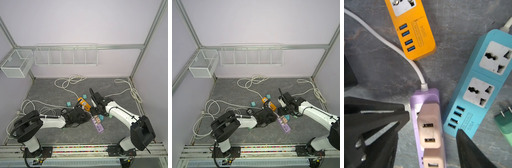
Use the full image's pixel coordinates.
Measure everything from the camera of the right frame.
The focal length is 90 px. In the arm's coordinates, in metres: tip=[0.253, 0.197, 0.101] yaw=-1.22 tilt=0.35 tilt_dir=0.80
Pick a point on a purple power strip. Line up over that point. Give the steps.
Purple power strip: at (424, 94)
Spot straight below the gripper: (427, 125)
Offset right in the picture ≈ -0.011 m
Offset up in the picture ≈ 0.022 m
Picture right, in the arm's axes = (cos(yaw), sin(yaw)) = (cos(-1.22), sin(-1.22)) = (0.344, -0.939)
Picture up, in the arm's axes = (-sin(yaw), cos(yaw)) = (0.939, 0.344)
Move = offset right × picture right + offset up × picture up = -0.011 × (0.344, -0.939) + 0.022 × (0.939, 0.344) = (0.017, 0.018) m
New position = tip + move = (0.253, 0.197) + (0.017, 0.018) = (0.270, 0.215) m
Distance to move = √(0.017² + 0.018²) = 0.025 m
Lined up already (within 0.02 m)? 0.025 ≥ 0.02, so no
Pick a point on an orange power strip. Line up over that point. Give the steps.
Orange power strip: at (416, 36)
Spot straight below the gripper: (427, 125)
Offset right in the picture ≈ -0.023 m
Offset up in the picture ≈ 0.103 m
Picture right, in the arm's axes = (cos(yaw), sin(yaw)) = (cos(-1.22), sin(-1.22)) = (0.344, -0.939)
Picture up, in the arm's axes = (-sin(yaw), cos(yaw)) = (0.939, 0.344)
Move = offset right × picture right + offset up × picture up = -0.023 × (0.344, -0.939) + 0.103 × (0.939, 0.344) = (0.089, 0.057) m
New position = tip + move = (0.253, 0.197) + (0.089, 0.057) = (0.342, 0.254) m
Distance to move = √(0.089² + 0.057²) = 0.106 m
Lined up already (within 0.02 m)? 0.106 ≥ 0.02, so no
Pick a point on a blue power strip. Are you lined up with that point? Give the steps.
Blue power strip: at (480, 81)
Spot straight below the gripper: (427, 125)
Offset right in the picture ≈ 0.069 m
Offset up in the picture ≈ 0.044 m
Picture right, in the arm's axes = (cos(yaw), sin(yaw)) = (cos(-1.22), sin(-1.22)) = (0.344, -0.939)
Picture up, in the arm's axes = (-sin(yaw), cos(yaw)) = (0.939, 0.344)
Move = offset right × picture right + offset up × picture up = 0.069 × (0.344, -0.939) + 0.044 × (0.939, 0.344) = (0.065, -0.050) m
New position = tip + move = (0.253, 0.197) + (0.065, -0.050) = (0.318, 0.147) m
Distance to move = √(0.065² + (-0.050)²) = 0.082 m
Lined up (within 0.02 m)? 0.082 ≥ 0.02, so no
